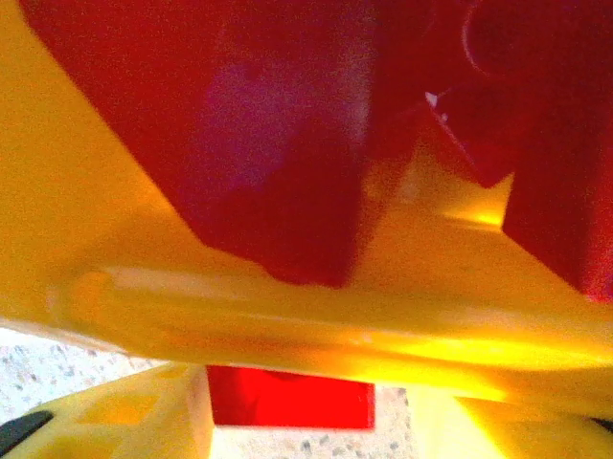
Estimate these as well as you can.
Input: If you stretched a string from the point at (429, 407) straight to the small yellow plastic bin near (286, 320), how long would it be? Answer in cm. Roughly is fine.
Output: 5 cm
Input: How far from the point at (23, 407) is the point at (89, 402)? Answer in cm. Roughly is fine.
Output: 6 cm
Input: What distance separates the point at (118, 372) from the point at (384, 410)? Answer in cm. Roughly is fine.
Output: 7 cm
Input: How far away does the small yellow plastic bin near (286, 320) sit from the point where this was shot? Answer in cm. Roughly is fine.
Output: 5 cm
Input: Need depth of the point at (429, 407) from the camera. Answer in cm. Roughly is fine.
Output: 8 cm
